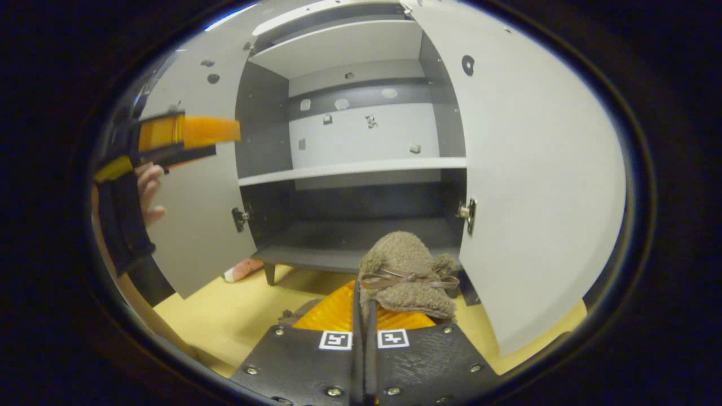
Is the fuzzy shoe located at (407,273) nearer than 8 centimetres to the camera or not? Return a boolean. False
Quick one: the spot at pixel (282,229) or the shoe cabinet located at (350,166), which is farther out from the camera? The spot at pixel (282,229).
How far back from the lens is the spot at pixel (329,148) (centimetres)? 57.0 centimetres.
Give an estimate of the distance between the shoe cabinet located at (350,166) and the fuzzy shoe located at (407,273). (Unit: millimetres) 212 millimetres.
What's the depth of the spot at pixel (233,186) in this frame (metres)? 0.326 metres.
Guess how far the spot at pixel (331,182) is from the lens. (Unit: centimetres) 57.8 centimetres.
